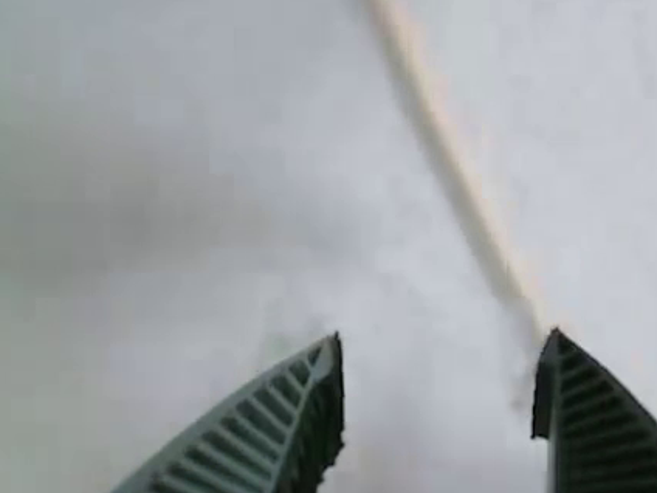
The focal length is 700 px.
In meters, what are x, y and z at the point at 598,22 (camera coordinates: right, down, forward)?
(0.059, -0.049, 0.148)

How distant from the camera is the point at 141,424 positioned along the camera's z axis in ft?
0.678

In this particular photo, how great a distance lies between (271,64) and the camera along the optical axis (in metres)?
0.158

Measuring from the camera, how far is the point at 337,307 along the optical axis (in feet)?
0.608

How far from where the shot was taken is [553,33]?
5.89 inches

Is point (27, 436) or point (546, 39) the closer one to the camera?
point (546, 39)

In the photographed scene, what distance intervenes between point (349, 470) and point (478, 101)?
0.376 ft

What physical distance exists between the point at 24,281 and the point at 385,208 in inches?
3.80

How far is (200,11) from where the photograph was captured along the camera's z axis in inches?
6.10

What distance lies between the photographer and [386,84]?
0.159 metres

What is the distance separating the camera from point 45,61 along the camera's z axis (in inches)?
6.41

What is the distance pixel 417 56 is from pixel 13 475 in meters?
0.168

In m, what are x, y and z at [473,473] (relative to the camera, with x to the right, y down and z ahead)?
(0.042, 0.066, 0.204)

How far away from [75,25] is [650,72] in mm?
129

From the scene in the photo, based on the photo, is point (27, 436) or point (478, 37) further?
point (27, 436)

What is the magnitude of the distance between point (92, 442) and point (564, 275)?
141mm

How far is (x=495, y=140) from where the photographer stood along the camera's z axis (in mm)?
163

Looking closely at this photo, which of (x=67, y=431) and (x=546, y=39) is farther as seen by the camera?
(x=67, y=431)

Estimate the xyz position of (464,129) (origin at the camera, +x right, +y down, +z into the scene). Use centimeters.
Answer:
(3.2, -2.8, 16.3)

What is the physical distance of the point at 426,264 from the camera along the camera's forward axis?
0.177 meters

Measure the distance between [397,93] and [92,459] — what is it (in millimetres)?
138
